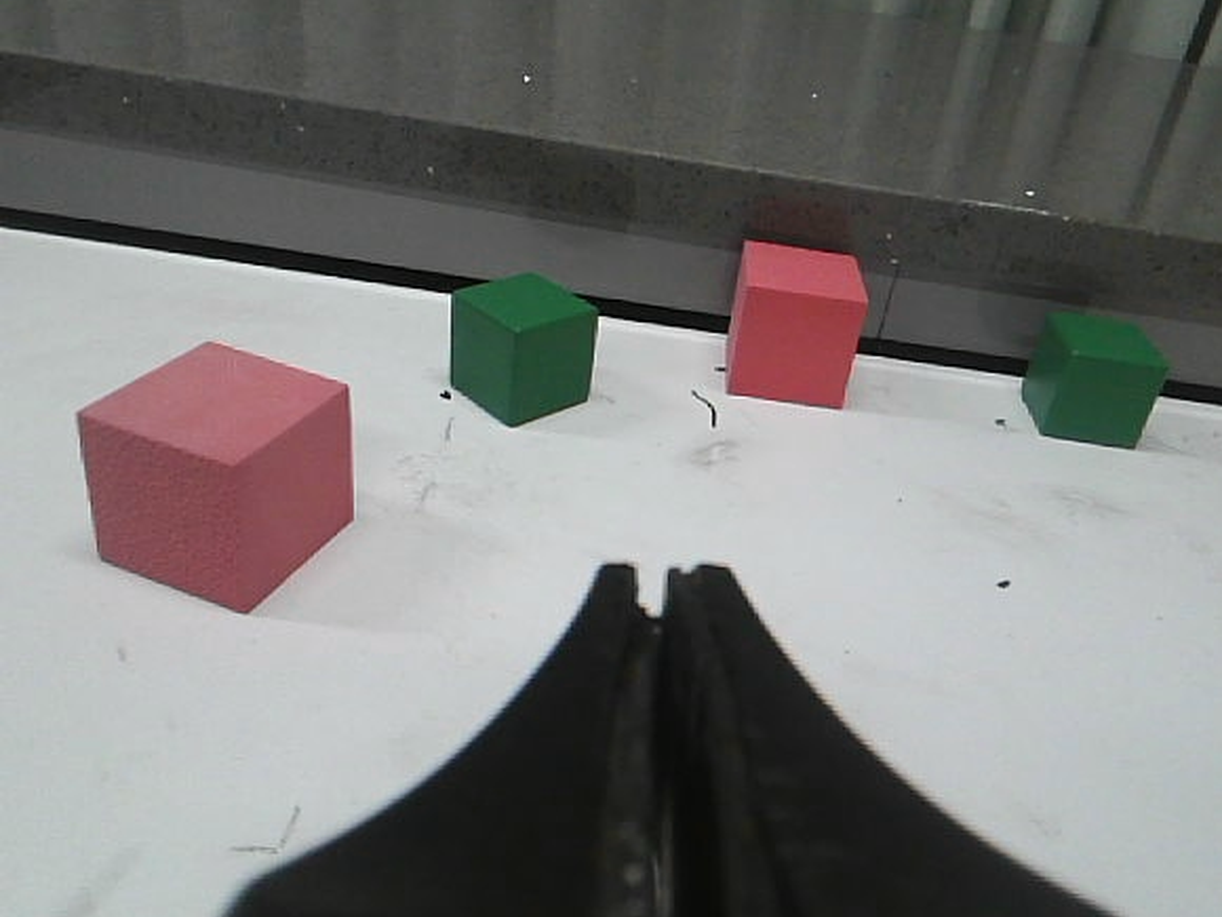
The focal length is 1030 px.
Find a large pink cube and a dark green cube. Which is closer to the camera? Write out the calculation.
Large pink cube: pixel (218, 475), depth ≈ 31.4 cm
Dark green cube: pixel (521, 348), depth ≈ 44.2 cm
Depths: 31.4 < 44.2
Closer: large pink cube
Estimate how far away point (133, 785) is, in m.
0.279
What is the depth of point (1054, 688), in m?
0.365
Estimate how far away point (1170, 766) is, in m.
0.341
